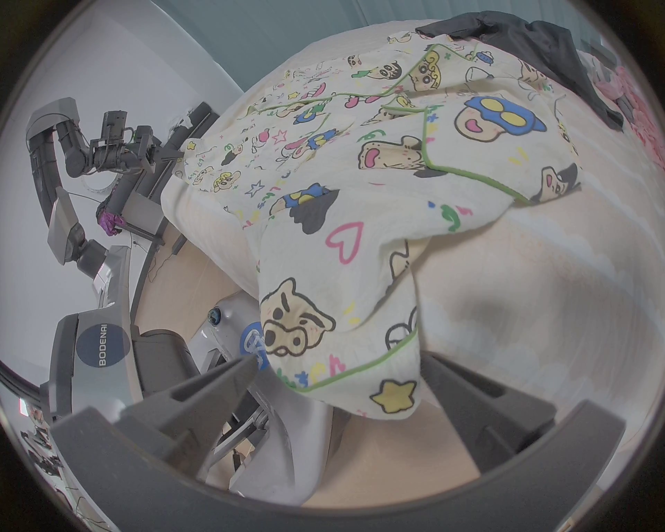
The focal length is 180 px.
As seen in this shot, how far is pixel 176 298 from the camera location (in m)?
1.047

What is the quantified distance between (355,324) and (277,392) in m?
0.311

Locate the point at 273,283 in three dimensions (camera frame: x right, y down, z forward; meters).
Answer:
(-0.034, 0.010, 0.102)

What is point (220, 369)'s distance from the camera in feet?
0.213

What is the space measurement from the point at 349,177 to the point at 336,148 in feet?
0.148

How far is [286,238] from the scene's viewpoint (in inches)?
4.37

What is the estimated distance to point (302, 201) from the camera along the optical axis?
0.119 metres

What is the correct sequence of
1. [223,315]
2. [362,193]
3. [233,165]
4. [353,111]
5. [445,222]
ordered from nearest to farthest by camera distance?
[445,222], [362,193], [353,111], [233,165], [223,315]

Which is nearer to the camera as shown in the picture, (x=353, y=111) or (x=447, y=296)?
(x=447, y=296)

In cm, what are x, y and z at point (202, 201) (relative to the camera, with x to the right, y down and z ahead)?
(-21.1, -10.6, 24.3)

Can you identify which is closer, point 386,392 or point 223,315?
point 386,392

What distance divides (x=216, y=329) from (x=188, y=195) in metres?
0.315

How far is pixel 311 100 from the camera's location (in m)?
0.198

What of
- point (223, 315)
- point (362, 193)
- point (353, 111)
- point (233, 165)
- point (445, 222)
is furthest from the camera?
point (223, 315)

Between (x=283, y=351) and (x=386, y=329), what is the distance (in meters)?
0.054

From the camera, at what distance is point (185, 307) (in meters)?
0.960

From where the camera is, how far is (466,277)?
78mm

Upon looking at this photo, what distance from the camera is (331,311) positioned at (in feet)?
0.277

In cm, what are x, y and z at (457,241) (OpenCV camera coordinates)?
(6.8, -1.3, 8.5)

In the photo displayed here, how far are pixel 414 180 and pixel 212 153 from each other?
0.396m

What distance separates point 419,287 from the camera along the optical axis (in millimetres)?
87

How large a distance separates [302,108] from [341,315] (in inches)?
10.85

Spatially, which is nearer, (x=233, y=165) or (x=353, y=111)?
(x=353, y=111)
